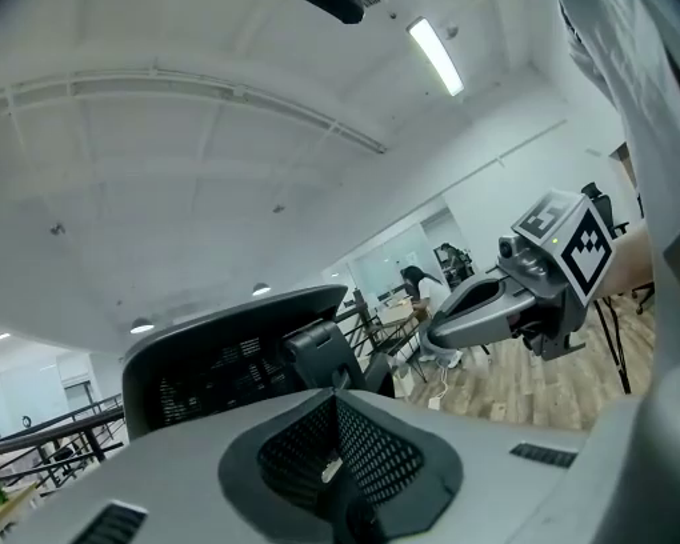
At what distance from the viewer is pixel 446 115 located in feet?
8.188

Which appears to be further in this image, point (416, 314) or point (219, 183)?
point (219, 183)

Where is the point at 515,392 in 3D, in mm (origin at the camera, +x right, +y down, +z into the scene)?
(1275, 846, 1024)

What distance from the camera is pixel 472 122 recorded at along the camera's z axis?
2.298 metres

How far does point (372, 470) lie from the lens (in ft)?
0.209

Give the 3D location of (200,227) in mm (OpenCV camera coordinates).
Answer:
(-2405, -810, 3063)

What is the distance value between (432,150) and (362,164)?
1.262 metres

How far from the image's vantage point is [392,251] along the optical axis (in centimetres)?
513.1

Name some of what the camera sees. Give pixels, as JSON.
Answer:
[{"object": "mesh headrest", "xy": [232, 347]}]

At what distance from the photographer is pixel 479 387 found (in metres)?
1.316

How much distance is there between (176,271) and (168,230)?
128.8 centimetres

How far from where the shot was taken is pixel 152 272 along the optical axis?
3.168 meters

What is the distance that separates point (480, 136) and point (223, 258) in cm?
520.2

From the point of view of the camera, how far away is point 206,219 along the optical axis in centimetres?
298.7

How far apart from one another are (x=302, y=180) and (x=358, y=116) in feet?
4.691

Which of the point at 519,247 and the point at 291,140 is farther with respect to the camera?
the point at 291,140

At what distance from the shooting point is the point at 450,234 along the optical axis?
437.2 centimetres

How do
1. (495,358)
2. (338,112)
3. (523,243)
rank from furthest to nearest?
1. (338,112)
2. (495,358)
3. (523,243)
